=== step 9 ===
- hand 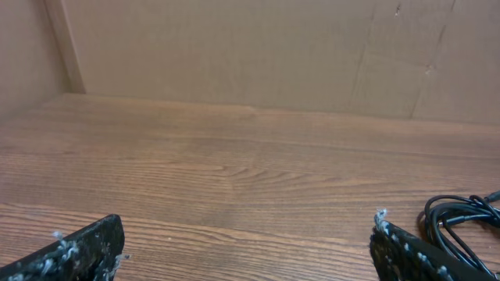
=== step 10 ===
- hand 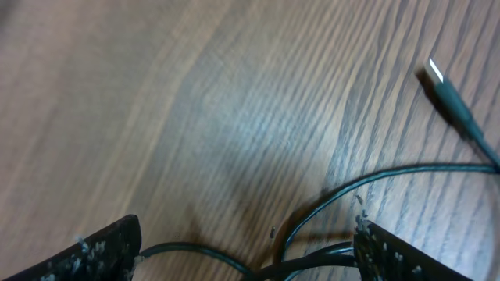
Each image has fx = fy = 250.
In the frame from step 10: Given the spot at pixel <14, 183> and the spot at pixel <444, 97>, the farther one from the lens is the spot at pixel <14, 183>.
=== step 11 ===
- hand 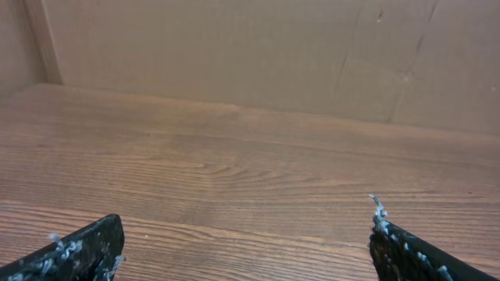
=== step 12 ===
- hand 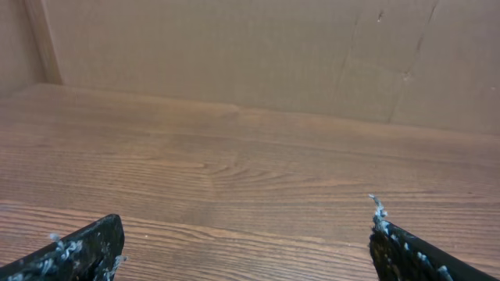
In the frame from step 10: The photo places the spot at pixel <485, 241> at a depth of 137 mm.
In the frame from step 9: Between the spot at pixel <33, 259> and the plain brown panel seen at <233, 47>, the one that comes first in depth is the spot at pixel <33, 259>.
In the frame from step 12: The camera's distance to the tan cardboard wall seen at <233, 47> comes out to 562 mm.
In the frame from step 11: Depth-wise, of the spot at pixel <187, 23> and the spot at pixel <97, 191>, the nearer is the spot at pixel <97, 191>.
